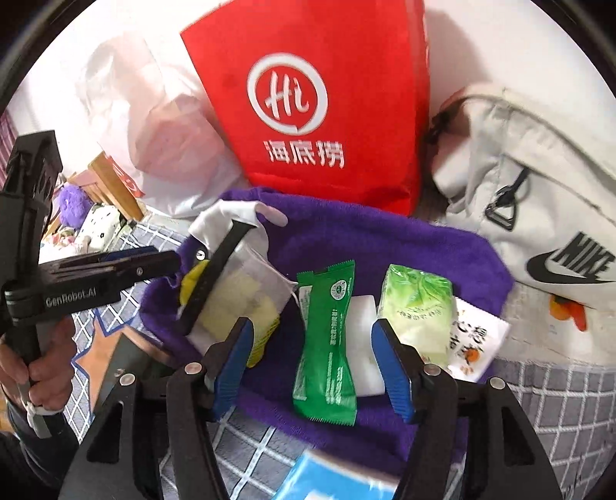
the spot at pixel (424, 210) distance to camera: 27 cm
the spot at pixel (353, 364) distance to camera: 16 cm
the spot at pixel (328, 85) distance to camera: 15 cm
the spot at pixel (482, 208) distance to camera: 18 cm
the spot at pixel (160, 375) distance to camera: 16 cm
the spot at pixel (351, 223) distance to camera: 25 cm
